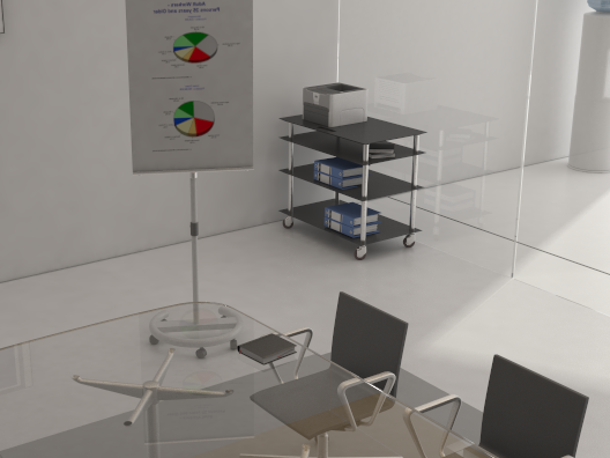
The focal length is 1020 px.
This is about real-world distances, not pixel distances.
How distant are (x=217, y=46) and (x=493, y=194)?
2.44 metres

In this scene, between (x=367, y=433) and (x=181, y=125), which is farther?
(x=181, y=125)

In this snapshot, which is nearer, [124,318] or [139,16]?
[124,318]

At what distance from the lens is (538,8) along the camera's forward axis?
6389mm

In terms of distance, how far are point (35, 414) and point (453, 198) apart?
4.26 m

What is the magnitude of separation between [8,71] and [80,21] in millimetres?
587

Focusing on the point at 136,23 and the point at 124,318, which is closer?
the point at 124,318

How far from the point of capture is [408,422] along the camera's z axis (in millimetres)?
3635

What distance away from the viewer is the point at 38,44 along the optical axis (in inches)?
255

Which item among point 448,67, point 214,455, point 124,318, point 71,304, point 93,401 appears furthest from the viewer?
point 448,67

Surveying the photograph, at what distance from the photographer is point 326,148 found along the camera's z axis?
24.2ft

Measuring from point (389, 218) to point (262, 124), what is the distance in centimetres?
119

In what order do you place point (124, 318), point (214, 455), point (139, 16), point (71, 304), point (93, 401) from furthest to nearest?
point (71, 304)
point (139, 16)
point (124, 318)
point (93, 401)
point (214, 455)

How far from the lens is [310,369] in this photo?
401 centimetres

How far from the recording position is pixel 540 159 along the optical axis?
660 cm

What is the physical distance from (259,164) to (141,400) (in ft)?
13.9

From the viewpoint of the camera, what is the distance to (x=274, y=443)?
3.47 m

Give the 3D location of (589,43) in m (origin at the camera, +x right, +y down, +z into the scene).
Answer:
(1.64, -1.07, 6.15)

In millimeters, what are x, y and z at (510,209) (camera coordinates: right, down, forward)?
(1330, -124, 6875)

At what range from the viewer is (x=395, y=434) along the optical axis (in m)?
3.56

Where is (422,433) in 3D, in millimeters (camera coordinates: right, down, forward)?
(398, 699, 3568)

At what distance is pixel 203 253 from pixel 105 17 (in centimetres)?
180

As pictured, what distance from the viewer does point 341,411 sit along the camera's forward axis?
12.1 ft
